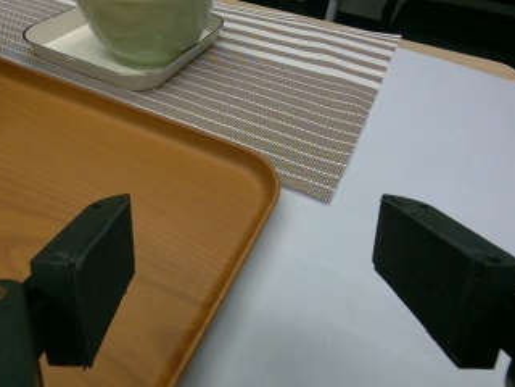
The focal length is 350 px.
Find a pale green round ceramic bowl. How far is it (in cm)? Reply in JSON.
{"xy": [147, 29], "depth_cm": 27.0}
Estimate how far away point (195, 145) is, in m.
0.24
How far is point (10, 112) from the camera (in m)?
0.26
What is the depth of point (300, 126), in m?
0.27
